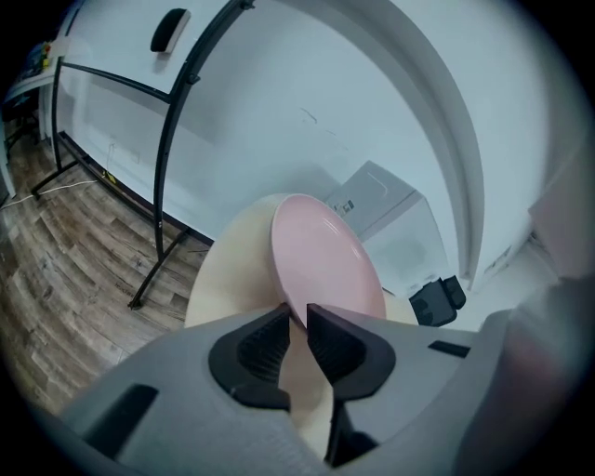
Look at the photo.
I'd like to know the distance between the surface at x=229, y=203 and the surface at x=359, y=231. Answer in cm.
It comes to 62.9 centimetres.

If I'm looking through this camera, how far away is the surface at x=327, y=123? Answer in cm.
The depth is 44.8 centimetres.

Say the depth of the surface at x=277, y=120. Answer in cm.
I'd estimate 44.7 centimetres.

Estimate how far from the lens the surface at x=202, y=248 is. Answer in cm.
Depth: 80.0 centimetres.

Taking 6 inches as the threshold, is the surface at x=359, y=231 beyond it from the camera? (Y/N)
Y

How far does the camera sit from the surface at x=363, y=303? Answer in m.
That's 0.205 metres.

